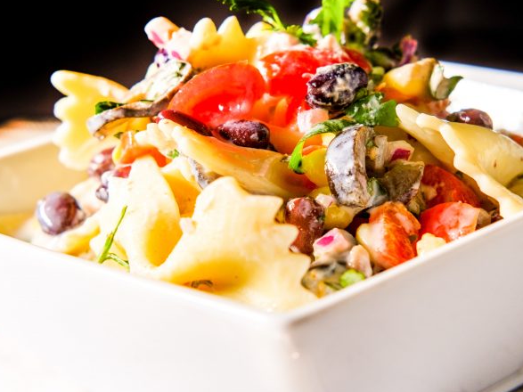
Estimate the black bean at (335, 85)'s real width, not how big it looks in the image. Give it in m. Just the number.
0.009
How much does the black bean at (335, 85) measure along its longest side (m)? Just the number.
0.013
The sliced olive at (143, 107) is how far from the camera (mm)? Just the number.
289
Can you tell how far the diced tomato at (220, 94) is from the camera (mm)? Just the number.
286
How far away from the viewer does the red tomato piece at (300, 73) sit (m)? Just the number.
0.290
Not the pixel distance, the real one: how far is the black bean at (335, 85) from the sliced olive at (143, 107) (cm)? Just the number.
4.2
